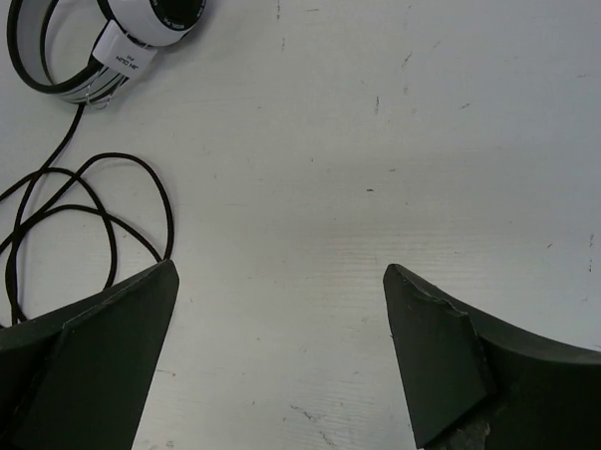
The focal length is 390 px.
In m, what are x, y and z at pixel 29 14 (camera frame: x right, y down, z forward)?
(-0.287, -0.223, 0.409)

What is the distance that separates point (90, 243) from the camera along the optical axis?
13.36 inches

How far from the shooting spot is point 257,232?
0.299 meters

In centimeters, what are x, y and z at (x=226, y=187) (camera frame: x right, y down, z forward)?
(-6.0, -3.0, 31.6)

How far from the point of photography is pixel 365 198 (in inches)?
11.15

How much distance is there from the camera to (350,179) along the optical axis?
29.0cm

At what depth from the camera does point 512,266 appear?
247 mm

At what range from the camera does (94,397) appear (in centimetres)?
8.7

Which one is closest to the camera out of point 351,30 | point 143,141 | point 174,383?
point 174,383

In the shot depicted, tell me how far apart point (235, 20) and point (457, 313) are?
0.345m

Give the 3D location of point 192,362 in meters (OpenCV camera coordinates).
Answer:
(-0.080, 0.103, 0.288)

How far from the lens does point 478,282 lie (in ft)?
0.821

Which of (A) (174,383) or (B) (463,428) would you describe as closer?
(B) (463,428)

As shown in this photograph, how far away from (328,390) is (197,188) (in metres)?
0.186

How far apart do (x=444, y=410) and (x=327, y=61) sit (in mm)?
287

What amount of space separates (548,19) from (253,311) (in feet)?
0.978

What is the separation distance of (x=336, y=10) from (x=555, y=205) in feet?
0.750

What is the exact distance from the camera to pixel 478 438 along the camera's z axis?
0.262 feet

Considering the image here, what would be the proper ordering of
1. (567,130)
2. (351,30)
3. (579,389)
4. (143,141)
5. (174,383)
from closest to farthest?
(579,389), (567,130), (174,383), (351,30), (143,141)

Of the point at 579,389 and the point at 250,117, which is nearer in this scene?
the point at 579,389

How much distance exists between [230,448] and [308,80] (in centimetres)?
28.4

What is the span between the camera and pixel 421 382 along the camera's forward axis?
112 mm

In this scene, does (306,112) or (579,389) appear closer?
(579,389)
